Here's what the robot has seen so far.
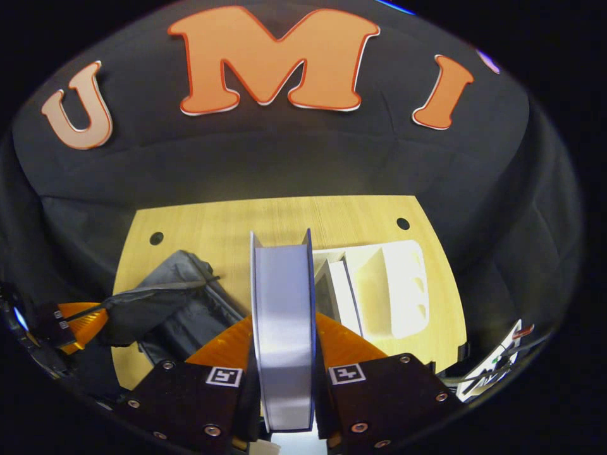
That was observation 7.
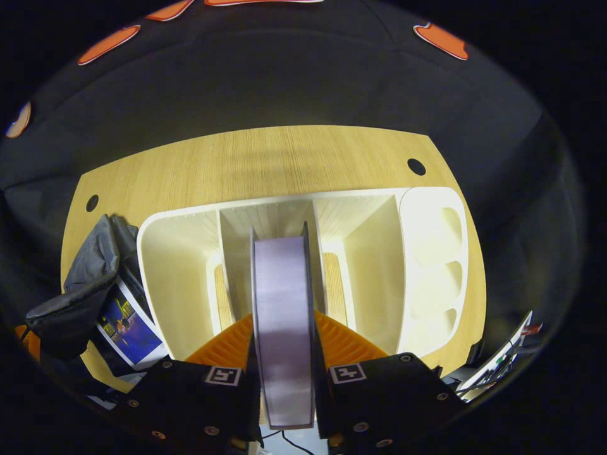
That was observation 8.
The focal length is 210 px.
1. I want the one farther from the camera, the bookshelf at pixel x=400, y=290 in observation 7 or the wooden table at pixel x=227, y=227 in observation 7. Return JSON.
{"value": "wooden table"}
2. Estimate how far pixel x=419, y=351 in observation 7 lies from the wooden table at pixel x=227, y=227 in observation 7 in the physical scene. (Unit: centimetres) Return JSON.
{"value_cm": 74.7}
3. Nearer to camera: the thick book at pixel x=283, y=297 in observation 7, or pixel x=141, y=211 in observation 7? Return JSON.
{"value": "thick book at pixel x=283, y=297 in observation 7"}
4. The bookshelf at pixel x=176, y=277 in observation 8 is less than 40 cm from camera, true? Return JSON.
{"value": true}
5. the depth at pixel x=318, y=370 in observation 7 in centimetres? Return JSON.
{"value_cm": 7.1}
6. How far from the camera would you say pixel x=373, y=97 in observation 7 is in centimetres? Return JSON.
{"value_cm": 32.9}
